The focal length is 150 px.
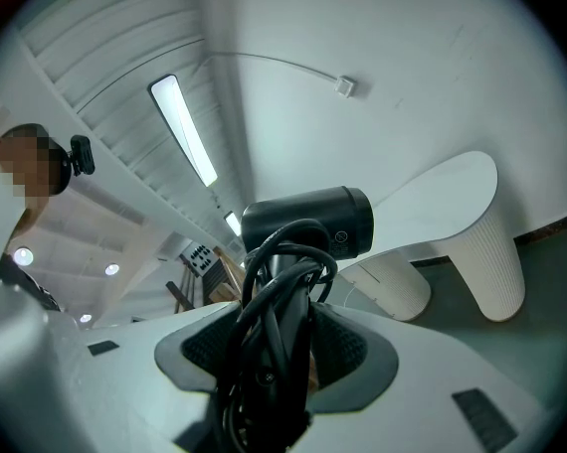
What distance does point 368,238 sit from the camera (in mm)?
126

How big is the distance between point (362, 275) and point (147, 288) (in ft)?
11.636

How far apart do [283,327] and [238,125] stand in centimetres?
182.7

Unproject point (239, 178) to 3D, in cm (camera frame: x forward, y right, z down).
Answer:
(258.1, -79.3, -87.6)

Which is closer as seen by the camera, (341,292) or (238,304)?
(238,304)

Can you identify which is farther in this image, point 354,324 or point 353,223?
point 353,223

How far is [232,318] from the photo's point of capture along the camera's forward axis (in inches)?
3.57

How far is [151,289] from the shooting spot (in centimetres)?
226.7

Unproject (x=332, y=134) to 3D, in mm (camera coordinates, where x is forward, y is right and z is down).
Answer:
(875, 323, -599)

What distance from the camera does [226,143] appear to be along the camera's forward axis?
1768mm

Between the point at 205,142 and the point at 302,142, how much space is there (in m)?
1.178

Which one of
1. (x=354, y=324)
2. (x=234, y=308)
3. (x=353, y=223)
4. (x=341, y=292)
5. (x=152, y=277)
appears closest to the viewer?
(x=354, y=324)

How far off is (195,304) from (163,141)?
3566 mm

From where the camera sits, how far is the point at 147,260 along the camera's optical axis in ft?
11.763

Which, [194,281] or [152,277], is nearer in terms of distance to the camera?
[152,277]

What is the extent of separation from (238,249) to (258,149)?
13.084 feet

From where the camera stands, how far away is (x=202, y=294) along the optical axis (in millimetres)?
3837

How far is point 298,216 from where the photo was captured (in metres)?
0.128

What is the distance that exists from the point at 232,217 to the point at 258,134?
1.674 m

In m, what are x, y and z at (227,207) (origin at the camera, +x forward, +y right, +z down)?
(2.917, -1.137, -0.400)

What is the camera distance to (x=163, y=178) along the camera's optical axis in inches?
52.72

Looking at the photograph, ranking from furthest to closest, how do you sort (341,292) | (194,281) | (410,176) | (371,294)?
(194,281) > (341,292) > (371,294) > (410,176)

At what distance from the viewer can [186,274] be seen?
4215 millimetres
